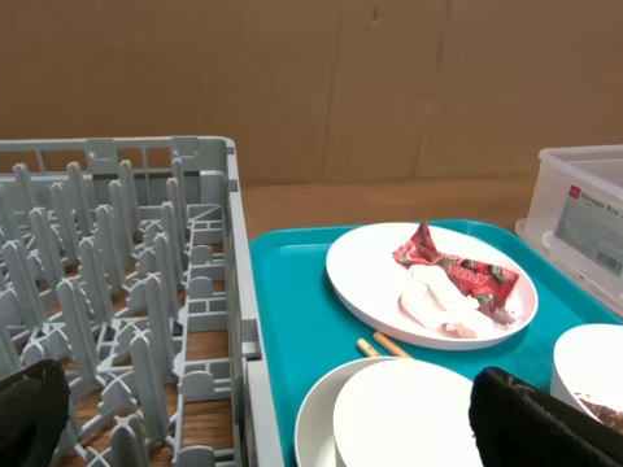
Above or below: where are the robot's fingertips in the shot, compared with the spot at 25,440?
above
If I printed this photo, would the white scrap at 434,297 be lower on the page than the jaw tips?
no
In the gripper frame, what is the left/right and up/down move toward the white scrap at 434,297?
right 14.0 cm / down 13.5 cm
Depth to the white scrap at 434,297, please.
about 36.1 cm
